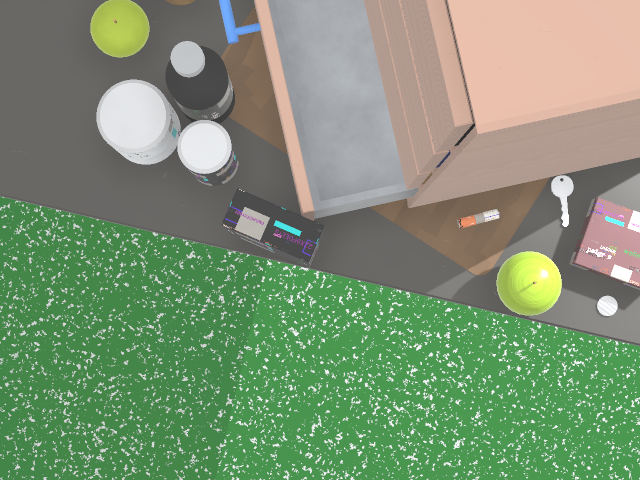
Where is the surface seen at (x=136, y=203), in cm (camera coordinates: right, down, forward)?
(-19.7, -3.9, 141.8)

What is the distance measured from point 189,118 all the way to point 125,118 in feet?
0.344

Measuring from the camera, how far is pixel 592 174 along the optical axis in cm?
142.3

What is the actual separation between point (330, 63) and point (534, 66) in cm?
60.8

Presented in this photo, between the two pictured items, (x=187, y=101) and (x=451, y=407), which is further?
(x=451, y=407)

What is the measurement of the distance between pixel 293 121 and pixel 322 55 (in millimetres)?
167

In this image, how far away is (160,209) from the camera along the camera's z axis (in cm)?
141.8

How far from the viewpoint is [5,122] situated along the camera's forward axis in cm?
142.2

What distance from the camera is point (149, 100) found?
4.310 ft

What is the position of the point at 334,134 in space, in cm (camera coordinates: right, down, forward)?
(1.6, -11.3, 141.4)

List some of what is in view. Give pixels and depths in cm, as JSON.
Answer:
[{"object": "key", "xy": [562, 193], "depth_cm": 141.8}, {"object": "bottle", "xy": [200, 83], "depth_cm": 124.7}]

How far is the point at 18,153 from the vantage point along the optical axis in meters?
1.420

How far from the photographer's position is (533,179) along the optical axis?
140.0 centimetres

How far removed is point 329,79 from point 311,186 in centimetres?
16.8

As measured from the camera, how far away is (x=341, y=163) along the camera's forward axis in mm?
1412

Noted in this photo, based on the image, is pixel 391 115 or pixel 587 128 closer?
pixel 587 128

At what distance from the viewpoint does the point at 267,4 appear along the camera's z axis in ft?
4.210

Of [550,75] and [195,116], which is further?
[195,116]
